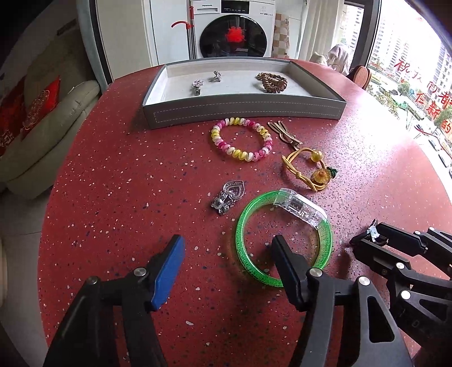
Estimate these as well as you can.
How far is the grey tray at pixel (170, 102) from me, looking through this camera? The camera is separated from the grey tray at pixel (170, 102) by 172 mm.
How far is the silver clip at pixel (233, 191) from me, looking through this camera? The camera is separated from the silver clip at pixel (233, 191) by 143 mm.
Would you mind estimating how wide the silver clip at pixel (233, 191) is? The estimated width of the silver clip at pixel (233, 191) is 15 mm.
